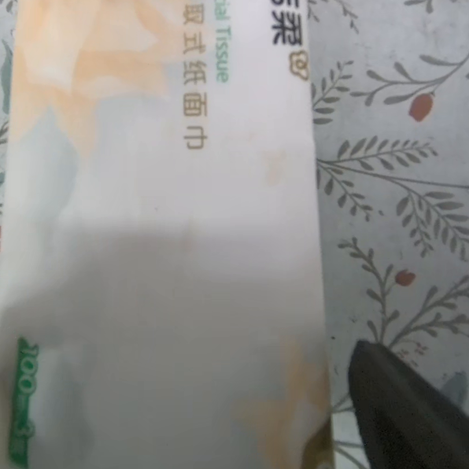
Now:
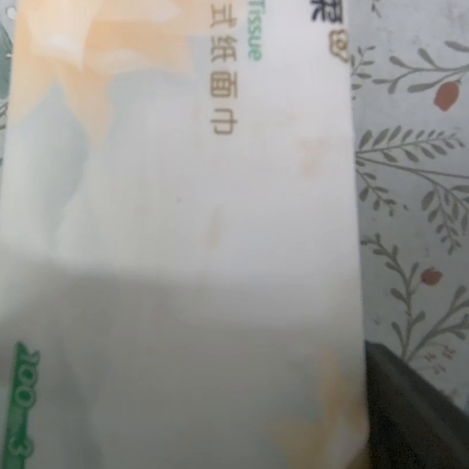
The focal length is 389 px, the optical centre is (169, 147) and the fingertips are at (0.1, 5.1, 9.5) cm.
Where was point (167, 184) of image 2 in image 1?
[148, 197]
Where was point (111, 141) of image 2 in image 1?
[98, 159]
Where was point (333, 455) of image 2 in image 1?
[296, 431]
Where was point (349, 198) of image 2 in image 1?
[309, 205]
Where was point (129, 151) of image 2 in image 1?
[114, 168]
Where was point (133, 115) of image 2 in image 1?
[117, 136]
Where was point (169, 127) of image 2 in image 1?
[147, 143]
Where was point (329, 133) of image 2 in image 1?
[290, 146]
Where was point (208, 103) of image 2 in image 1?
[181, 121]
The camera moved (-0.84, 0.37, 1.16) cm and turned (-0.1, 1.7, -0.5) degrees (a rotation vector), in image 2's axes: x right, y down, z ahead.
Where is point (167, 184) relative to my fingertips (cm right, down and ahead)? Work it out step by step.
Same point in image 1: (148, 197)
Lens distortion: small
Corrected for the turn = (148, 197) rotated by (0.1, -1.7, 0.5) degrees = (136, 196)
Disparity in x = 136 − 167 = -31 px
Pixels from centre = 136 − 169 = -33 px
Depth = (focal length × move right − pixels from centre × move ahead) ÷ disparity = (389 × (-0.84) − (-33) × 1.16) ÷ (-31) = (-326.76 − (-38.28)) ÷ (-31) = -288.48 ÷ (-31) = 9.3 cm
Right of the camera = (x − centre x) × depth ÷ focal length = (167 − 169) × 9.3 ÷ 389 = 0.0 cm
Down from the camera = (y − centre y) × depth ÷ focal length = (184 − 147) × 9.3 ÷ 389 = 0.9 cm
From the fingertips = (right, down, depth) − fingertips = (0.0, 0.9, 9.3) − (0.1, 5.1, 9.5) = (-0.1, -4.2, -0.2) cm
Between the fingers? no
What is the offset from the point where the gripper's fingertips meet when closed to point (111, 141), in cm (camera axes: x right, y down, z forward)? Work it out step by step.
Same point in image 1: (98, 159)
Lens distortion: small
Corrected for the turn = (98, 159) rotated by (0.1, -1.7, 0.5) degrees = (86, 158)
Disparity in x = 86 − 111 = -25 px
Pixels from centre = 86 − 169 = -83 px
Depth = (focal length × move right − pixels from centre × move ahead) ÷ disparity = (389 × (-0.84) − (-83) × 1.16) ÷ (-25) = (-326.76 − (-96.28)) ÷ (-25) = -230.48 ÷ (-25) = 9.2 cm
Right of the camera = (x − centre x) × depth ÷ focal length = (111 − 169) × 9.2 ÷ 389 = -1.4 cm
Down from the camera = (y − centre y) × depth ÷ focal length = (141 − 147) × 9.2 ÷ 389 = -0.1 cm
From the fingertips = (right, down, depth) − fingertips = (-1.4, -0.1, 9.2) − (0.1, 5.1, 9.5) = (-1.5, -5.2, -0.3) cm
Between the fingers? no
